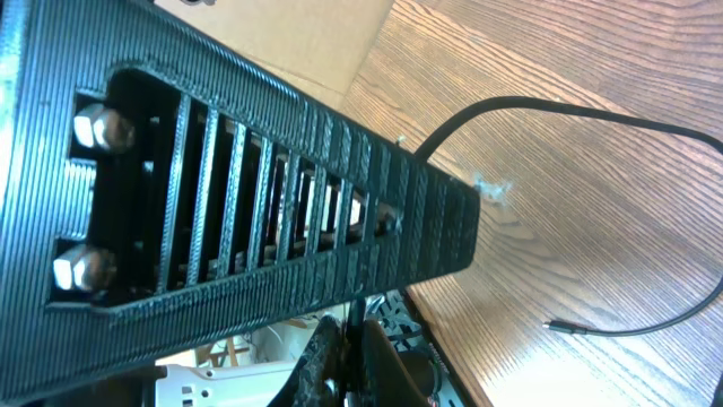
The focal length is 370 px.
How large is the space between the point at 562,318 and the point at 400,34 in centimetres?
55.1

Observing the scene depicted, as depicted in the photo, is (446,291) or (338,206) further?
(446,291)

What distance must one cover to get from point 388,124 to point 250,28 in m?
0.305

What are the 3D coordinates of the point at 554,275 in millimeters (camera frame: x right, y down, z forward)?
(217, 82, 404)

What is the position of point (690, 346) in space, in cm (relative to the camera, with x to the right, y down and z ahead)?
(28.2, 12.3, 30.8)

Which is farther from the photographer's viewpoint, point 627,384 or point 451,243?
point 627,384

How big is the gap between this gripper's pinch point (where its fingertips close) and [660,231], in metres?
0.369

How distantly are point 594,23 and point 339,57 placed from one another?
47.3 cm

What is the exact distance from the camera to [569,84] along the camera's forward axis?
0.423m

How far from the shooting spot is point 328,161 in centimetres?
6.2

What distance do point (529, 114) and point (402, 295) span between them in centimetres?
31.1

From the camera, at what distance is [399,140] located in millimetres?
647

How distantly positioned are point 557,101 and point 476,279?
0.241 metres

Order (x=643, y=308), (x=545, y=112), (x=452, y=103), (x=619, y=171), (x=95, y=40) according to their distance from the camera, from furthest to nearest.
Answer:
(x=452, y=103) > (x=545, y=112) > (x=619, y=171) > (x=643, y=308) > (x=95, y=40)

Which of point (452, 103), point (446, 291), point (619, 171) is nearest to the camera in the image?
point (619, 171)

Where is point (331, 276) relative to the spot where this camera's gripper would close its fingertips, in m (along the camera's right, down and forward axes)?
(-0.004, -0.022, -0.031)

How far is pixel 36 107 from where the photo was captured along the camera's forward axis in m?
0.048

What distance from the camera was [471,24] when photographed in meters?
0.556

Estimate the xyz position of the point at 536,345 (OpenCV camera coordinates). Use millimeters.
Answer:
(200, 161, 409)

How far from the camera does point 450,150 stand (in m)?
0.551

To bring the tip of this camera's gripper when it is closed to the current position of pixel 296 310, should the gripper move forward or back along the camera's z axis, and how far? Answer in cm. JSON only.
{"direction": "back", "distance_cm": 3.3}

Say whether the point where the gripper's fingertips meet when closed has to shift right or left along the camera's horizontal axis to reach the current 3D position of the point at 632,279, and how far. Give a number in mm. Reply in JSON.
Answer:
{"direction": "right", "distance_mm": 262}

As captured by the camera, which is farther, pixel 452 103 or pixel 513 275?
pixel 452 103

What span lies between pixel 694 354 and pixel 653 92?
0.791ft

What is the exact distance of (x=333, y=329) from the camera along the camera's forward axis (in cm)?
8.1

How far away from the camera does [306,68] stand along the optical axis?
29.37 inches

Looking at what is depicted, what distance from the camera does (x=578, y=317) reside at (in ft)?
1.242
